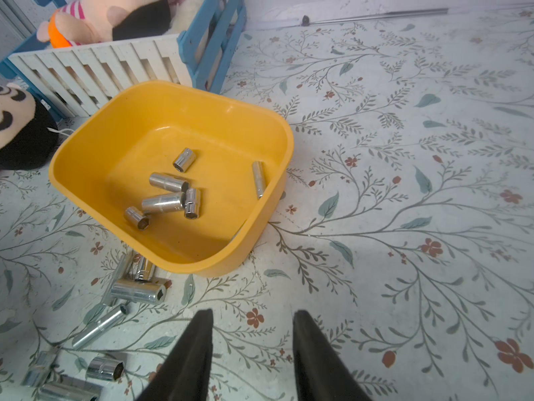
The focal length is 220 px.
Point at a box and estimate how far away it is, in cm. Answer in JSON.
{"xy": [176, 115], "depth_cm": 30.9}
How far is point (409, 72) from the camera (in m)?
0.311
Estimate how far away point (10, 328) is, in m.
0.228
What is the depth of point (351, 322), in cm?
18.0
